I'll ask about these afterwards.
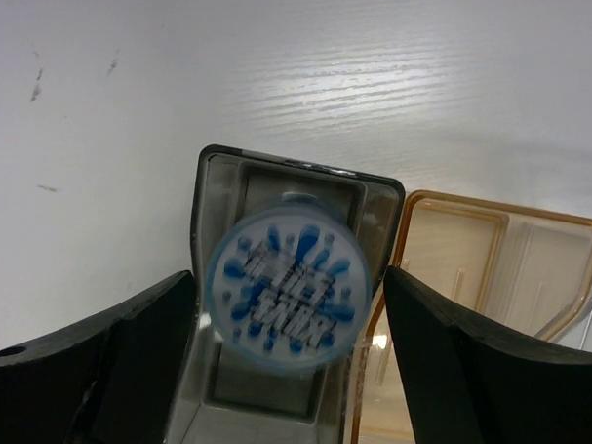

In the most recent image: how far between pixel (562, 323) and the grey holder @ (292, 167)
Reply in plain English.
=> Close to 18.9 centimeters.
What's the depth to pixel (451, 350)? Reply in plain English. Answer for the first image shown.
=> About 8.0 centimeters.
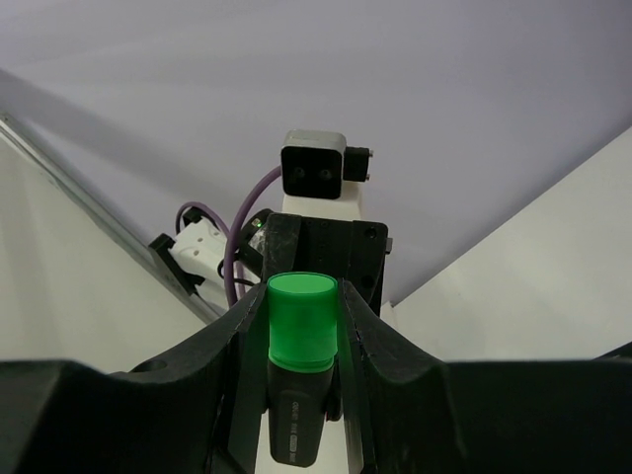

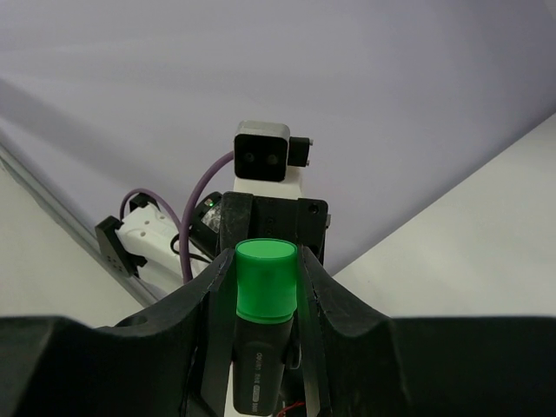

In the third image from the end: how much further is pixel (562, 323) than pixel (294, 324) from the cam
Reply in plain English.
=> I'd say 7.3 centimeters.
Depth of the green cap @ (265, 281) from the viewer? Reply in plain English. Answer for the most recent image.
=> Somewhere near 12.8 centimeters.
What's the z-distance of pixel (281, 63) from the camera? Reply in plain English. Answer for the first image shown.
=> That's 20.1 centimeters.
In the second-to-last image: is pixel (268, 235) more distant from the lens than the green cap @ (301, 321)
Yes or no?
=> Yes.
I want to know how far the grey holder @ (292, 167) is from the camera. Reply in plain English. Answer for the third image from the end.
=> Approximately 14.7 centimeters.
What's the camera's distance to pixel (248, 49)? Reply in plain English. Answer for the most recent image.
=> The camera is 65.8 centimeters from pixel (248, 49).
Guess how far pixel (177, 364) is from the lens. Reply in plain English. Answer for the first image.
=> Close to 12.4 centimeters.
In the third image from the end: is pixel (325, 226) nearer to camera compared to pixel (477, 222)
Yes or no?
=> Yes.
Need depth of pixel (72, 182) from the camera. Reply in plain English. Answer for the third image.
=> That's 74.4 centimeters.
